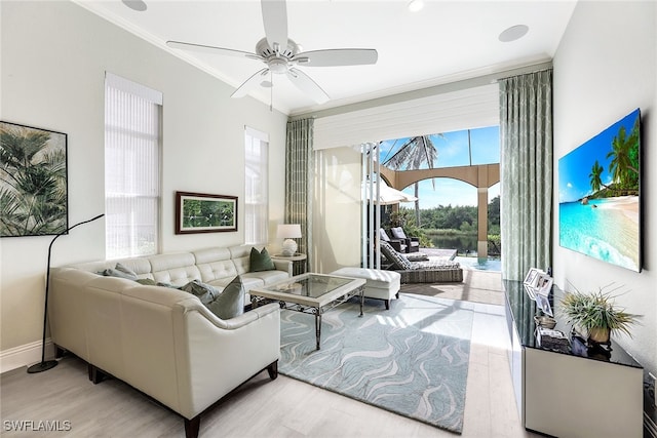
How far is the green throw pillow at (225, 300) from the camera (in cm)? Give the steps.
Edges: (208, 309), (241, 278)
Real size ~ 30.1 cm
Size in the image = sqrt((241 - 208)**2 + (309 - 278)**2) = 45 px
Focal length ~ 290 px
Depth = focal length * real size / size in the image = 290 * 30.1 / 45 = 194.0 cm
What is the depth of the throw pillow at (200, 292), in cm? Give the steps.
Edges: (187, 282), (215, 300)
Real size ~ 22.4 cm
Size in the image = sqrt((215 - 187)**2 + (300 - 282)**2) = 33 px
Depth = focal length * real size / size in the image = 290 * 22.4 / 33 = 196.8 cm
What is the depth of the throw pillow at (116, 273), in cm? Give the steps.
Edges: (99, 272), (138, 277)
Real size ~ 33.6 cm
Size in the image = sqrt((138 - 99)**2 + (277 - 272)**2) = 39 px
Depth = focal length * real size / size in the image = 290 * 33.6 / 39 = 249.8 cm
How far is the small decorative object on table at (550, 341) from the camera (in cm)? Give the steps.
Edges: (535, 337), (569, 343)
Real size ~ 19.7 cm
Size in the image = sqrt((569 - 535)**2 + (343 - 337)**2) = 35 px
Depth = focal length * real size / size in the image = 290 * 19.7 / 35 = 163.2 cm
